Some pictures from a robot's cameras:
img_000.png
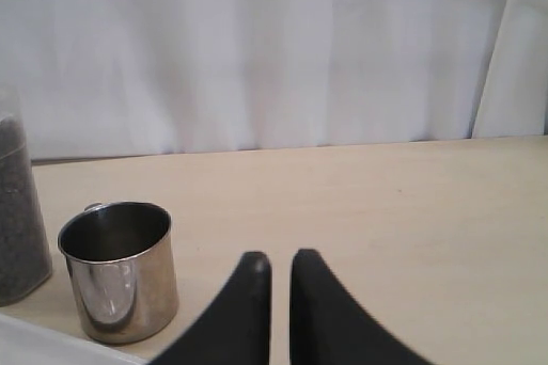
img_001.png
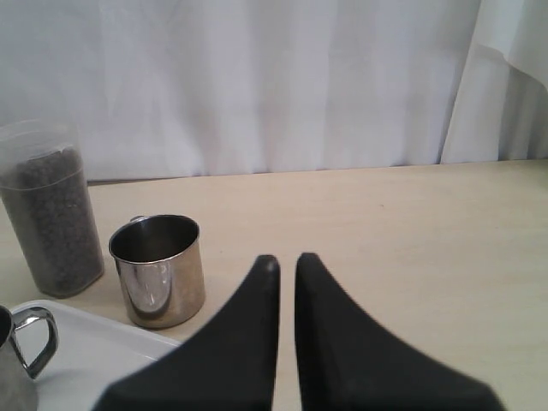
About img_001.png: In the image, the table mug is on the left.
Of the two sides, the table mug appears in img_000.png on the left.
